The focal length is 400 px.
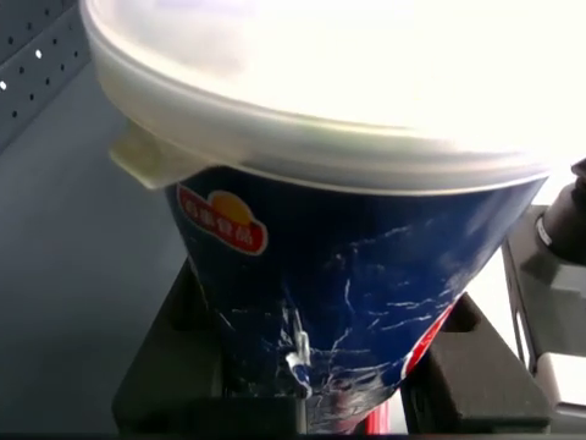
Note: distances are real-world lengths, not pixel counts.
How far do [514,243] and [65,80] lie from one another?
1.765ft

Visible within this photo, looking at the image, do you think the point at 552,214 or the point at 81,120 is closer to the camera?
the point at 81,120

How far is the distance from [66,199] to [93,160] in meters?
0.04

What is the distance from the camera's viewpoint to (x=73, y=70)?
376 millimetres

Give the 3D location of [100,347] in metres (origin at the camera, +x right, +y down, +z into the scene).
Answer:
(-0.103, 0.068, 0.208)

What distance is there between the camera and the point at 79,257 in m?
0.24

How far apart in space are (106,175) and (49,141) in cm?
6.8

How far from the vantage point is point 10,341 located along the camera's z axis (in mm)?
206

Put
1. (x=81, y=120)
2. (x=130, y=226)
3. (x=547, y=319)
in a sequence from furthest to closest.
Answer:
(x=547, y=319), (x=81, y=120), (x=130, y=226)

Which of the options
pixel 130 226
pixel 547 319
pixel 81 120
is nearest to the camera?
pixel 130 226

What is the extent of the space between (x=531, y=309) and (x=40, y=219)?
19.19 inches

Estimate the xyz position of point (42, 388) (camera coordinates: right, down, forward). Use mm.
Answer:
(-126, 84, 193)

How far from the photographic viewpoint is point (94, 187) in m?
0.28

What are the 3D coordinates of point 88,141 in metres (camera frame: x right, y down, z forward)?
(-0.166, -0.063, 0.316)

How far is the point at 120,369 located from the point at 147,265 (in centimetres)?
6.4

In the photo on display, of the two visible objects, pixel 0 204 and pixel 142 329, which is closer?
pixel 142 329

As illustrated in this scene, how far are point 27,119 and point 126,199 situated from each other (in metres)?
0.14

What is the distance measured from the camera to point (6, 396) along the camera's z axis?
0.19 metres

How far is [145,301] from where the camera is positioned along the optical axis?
0.746 ft

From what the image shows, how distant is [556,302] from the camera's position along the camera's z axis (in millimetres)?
463

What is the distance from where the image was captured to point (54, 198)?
0.27 metres

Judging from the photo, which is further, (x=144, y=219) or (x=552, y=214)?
(x=552, y=214)

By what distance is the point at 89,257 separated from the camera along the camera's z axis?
0.24 meters
